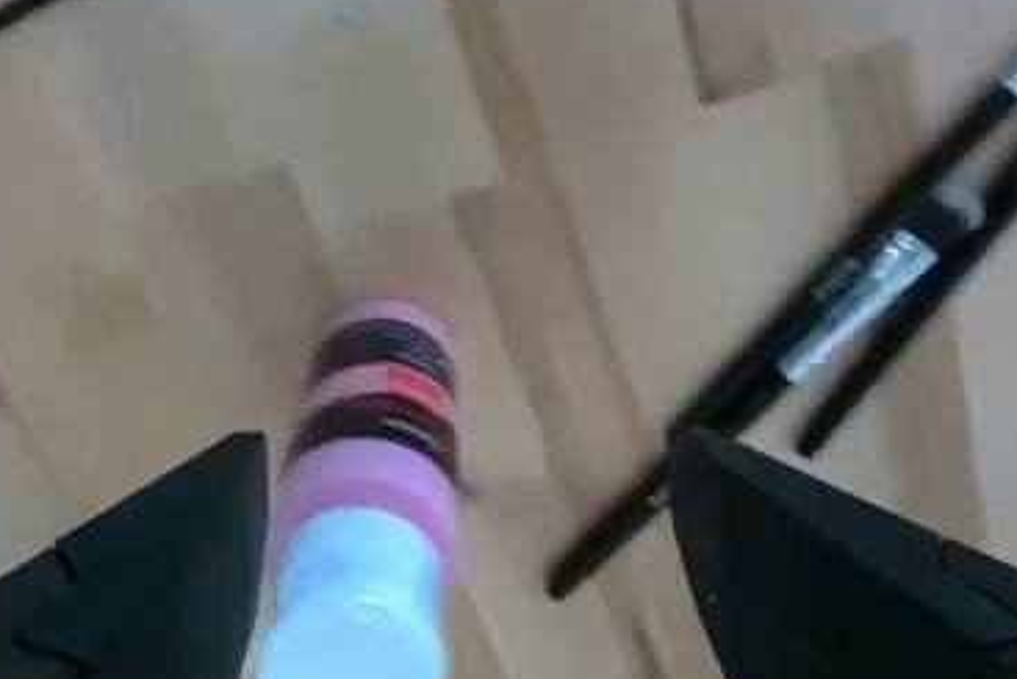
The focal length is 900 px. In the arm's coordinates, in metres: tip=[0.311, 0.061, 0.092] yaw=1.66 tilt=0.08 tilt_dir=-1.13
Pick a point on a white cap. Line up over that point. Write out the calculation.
White cap: at (350, 672)
Going straight down, the gripper lands at: (487, 235)
Offset right in the image ≈ -0.018 m
Offset up in the image ≈ -0.035 m
Image right, in the arm's axes = (cos(yaw), sin(yaw)) = (cos(1.66), sin(1.66)) = (-0.089, 0.996)
Image up, in the arm's axes = (-sin(yaw), cos(yaw)) = (-0.996, -0.089)
Move = offset right × image right + offset up × image up = -0.018 × (-0.089, 0.996) + (-0.035) × (-0.996, -0.089) = (0.036, -0.015) m
New position = tip + move = (0.311, 0.061) + (0.036, -0.015) = (0.347, 0.046) m
Distance to move = √(0.036² + (-0.015)²) = 0.039 m
Lined up before moving (within 0.02 m)? 0.039 ≥ 0.02, so no
